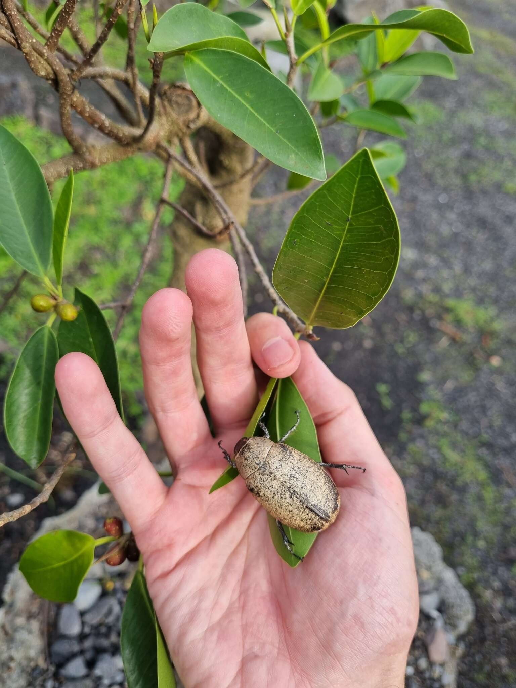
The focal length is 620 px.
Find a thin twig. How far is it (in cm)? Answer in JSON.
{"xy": [241, 237], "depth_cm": 21.1}
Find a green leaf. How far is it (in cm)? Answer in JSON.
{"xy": [303, 445], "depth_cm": 19.7}
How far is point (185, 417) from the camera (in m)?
0.235
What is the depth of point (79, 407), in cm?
19.9
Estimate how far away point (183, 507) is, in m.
0.236
